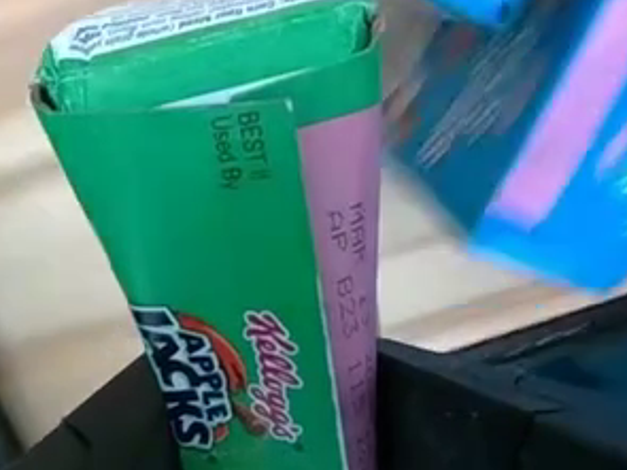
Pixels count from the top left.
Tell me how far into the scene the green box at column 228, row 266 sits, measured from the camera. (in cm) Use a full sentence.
The camera is separated from the green box at column 228, row 266 by 7.8 cm.
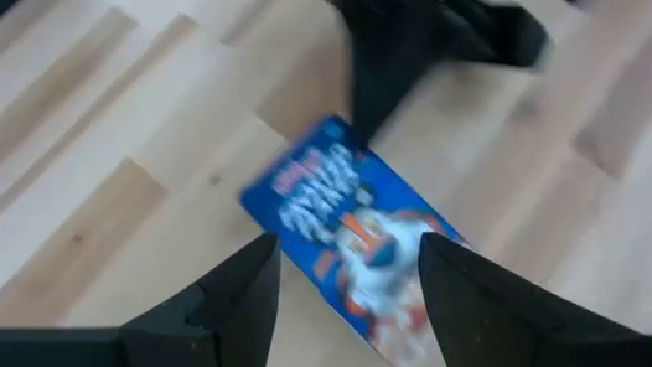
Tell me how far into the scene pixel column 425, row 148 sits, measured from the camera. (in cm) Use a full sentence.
The camera is separated from pixel column 425, row 148 by 26.3 cm.
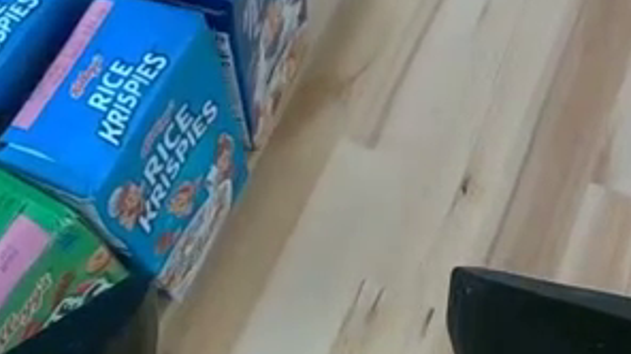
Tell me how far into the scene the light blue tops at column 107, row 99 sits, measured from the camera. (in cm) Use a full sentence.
The camera is separated from the light blue tops at column 107, row 99 by 21.0 cm.
